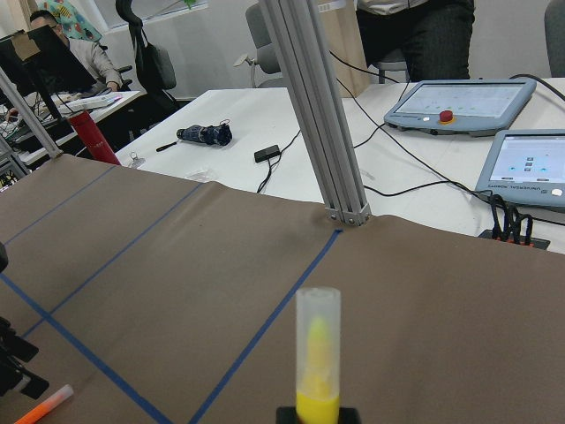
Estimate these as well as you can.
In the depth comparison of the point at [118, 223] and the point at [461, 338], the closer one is the point at [461, 338].
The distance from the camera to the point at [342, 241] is 62.0 cm.
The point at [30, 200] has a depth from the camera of 118.2 cm.
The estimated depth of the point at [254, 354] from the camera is 51.2 cm.
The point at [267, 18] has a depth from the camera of 48.5 cm.
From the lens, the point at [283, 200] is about 75.8 cm away.
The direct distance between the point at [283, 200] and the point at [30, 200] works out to 84.9 cm.
